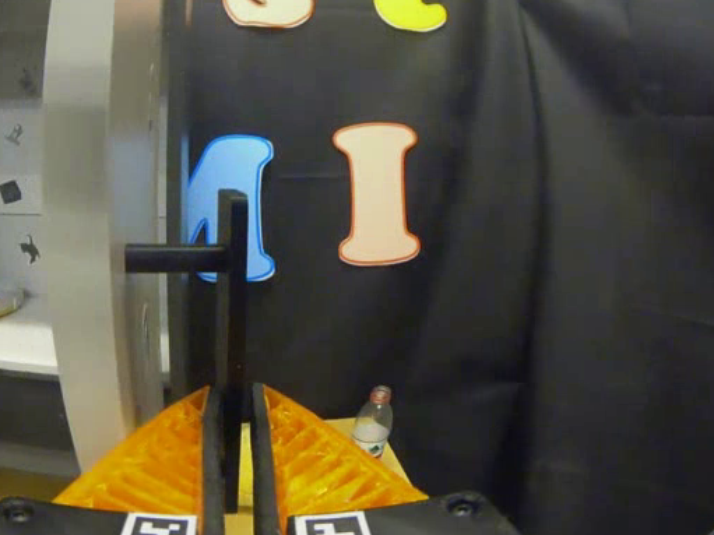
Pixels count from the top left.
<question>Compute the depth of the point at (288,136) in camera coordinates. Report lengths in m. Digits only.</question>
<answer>1.038</answer>
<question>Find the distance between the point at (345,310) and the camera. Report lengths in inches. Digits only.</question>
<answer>46.7</answer>
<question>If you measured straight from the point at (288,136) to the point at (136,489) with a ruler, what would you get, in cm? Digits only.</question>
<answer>104.6</answer>
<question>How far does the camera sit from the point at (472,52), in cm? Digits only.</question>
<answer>109.3</answer>
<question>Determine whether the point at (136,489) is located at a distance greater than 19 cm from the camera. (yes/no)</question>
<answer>no</answer>
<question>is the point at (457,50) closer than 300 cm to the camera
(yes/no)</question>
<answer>yes</answer>
